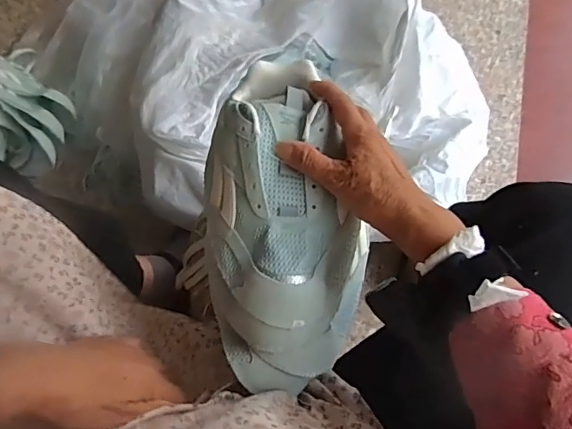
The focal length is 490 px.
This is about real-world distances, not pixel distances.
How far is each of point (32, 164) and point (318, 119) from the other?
2.148ft

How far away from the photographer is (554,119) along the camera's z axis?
1.003 m

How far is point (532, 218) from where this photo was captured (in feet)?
1.377

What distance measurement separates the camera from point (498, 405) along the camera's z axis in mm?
297

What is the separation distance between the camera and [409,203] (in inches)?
14.22

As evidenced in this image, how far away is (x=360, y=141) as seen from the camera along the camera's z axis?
387mm

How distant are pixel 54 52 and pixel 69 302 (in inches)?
29.21

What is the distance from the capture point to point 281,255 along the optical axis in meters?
0.386

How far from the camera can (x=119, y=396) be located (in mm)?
343

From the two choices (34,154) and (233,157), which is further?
(34,154)

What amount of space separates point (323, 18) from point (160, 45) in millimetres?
295

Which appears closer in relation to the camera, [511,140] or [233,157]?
[233,157]

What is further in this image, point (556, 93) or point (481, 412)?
point (556, 93)

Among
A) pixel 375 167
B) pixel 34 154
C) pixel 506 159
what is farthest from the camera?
pixel 506 159

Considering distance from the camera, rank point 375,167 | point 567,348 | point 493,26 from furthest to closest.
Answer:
point 493,26 > point 375,167 > point 567,348

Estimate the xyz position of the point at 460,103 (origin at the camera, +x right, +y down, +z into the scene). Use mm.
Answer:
(315, -201, 884)

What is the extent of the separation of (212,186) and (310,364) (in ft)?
0.571

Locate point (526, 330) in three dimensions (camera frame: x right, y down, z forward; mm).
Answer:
(145, 70, 294)

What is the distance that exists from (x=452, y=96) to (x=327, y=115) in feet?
1.803

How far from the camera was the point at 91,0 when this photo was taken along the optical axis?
98.0 centimetres

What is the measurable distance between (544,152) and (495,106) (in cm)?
13.3

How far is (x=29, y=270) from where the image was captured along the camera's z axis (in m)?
0.411

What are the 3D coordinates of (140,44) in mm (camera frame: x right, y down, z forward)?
(-276, -321, 925)
